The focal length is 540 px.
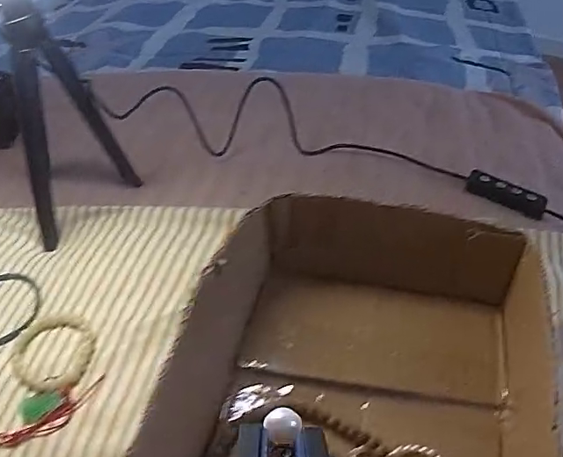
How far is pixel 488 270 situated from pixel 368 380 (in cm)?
9.9

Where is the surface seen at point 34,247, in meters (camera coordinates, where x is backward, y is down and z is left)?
(-0.403, 0.011, 0.197)

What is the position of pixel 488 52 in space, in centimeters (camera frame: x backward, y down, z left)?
(-68.8, -25.1, -28.5)

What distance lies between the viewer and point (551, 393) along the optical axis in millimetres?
215

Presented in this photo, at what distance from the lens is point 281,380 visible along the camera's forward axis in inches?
11.34

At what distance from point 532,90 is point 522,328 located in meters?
0.42

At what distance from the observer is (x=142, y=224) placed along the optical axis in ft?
1.33

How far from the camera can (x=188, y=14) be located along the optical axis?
2.703 feet

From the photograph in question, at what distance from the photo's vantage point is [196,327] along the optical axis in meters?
0.26

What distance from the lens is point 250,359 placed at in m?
0.30

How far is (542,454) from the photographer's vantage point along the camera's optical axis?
20.3 centimetres

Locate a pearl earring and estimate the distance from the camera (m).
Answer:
(282, 424), 0.118 m

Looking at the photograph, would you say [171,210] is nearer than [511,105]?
Yes

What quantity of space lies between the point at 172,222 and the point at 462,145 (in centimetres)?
26.8

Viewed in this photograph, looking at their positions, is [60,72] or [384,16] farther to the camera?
[384,16]

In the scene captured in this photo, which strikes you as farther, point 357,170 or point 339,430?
point 357,170

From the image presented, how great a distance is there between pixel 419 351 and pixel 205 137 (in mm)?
297

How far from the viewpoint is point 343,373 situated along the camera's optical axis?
0.947ft

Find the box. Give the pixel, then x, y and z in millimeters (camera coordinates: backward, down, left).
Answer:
[527,321], at (-269, 47, -133)
